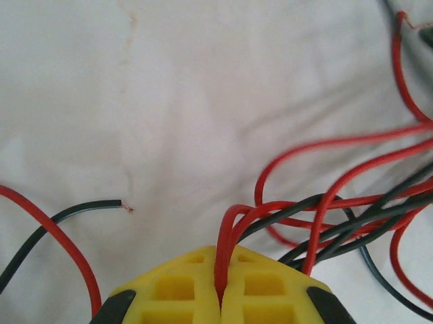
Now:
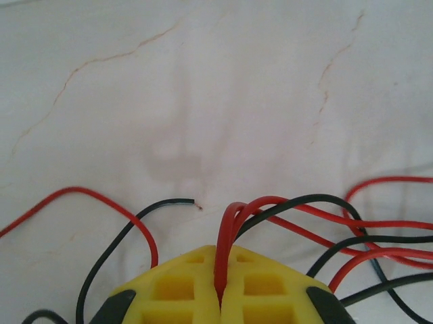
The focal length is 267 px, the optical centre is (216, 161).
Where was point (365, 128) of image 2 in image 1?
[198, 60]
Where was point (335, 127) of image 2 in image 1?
[157, 64]
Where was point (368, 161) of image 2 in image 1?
[206, 103]
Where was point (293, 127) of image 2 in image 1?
[99, 74]
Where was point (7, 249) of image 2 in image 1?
out of view
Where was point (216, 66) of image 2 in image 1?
out of view
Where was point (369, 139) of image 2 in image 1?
[204, 73]
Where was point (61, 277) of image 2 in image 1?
out of view
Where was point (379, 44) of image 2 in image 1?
out of view
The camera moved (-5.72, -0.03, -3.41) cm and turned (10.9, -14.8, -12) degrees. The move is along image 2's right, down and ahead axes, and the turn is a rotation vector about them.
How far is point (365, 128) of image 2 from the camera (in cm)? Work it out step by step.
Match in image 1: (198, 60)
Lens distortion: small
With the camera's turn undone = (198, 60) rotated by (-10.9, 14.8, 12) degrees = (282, 119)
Shift in x = 282 - 365 = -83 px
Pixels from centre = 282 - 216 = 66 px
Depth = (focal length × move right - pixels from centre × move ahead) / shift = (267 × (-5.72) - 66 × (-3.41)) / (-83) = (-1527.24 - (-225.06)) / (-83) = -1302.18 / (-83) = 15.7 cm
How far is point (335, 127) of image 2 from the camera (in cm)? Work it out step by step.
Match in image 1: (157, 64)
Lens distortion: small
With the camera's turn undone = (157, 64) rotated by (-10.9, 14.8, 12) degrees = (243, 117)
Shift in x = 243 - 335 = -92 px
Pixels from centre = 243 - 216 = 27 px
Depth = (focal length × move right - pixels from centre × move ahead) / shift = (267 × (-5.72) - 27 × (-3.41)) / (-92) = (-1527.24 - (-92.07)) / (-92) = -1435.17 / (-92) = 15.6 cm
